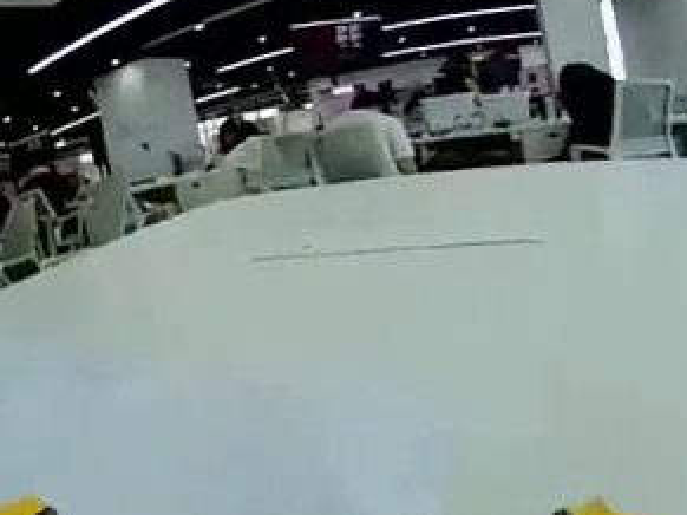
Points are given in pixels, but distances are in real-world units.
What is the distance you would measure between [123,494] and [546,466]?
0.158m

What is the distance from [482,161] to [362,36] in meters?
1.122

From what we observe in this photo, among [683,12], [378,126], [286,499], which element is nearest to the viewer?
[286,499]

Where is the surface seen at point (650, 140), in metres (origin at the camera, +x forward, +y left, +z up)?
(2.239, -1.644, 0.644)

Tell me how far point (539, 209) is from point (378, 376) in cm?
39.3

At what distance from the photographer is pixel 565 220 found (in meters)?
0.473

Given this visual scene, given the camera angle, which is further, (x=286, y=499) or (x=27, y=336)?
(x=27, y=336)

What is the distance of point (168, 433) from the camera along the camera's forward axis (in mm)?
208

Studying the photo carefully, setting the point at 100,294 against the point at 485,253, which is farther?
the point at 100,294

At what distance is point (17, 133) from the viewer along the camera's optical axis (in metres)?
4.586

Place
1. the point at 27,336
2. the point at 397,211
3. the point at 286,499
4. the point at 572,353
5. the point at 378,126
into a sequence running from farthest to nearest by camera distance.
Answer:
the point at 378,126 → the point at 397,211 → the point at 27,336 → the point at 572,353 → the point at 286,499

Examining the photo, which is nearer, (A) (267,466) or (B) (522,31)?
(A) (267,466)

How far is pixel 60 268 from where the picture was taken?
0.734 meters

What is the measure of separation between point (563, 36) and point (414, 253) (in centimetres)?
562.9

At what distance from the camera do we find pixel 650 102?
2118 mm

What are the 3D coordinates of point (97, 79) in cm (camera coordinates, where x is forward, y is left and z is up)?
(468.7, 261.6, 199.4)

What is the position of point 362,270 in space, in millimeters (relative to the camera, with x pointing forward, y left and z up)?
(421, -16, -11)

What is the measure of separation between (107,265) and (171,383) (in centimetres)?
47.9

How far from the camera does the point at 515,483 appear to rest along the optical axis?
0.481 feet

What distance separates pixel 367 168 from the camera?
2442mm

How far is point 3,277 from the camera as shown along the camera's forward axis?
2525 millimetres

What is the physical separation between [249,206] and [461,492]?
0.880 meters

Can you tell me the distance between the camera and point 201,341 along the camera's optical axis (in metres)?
0.320
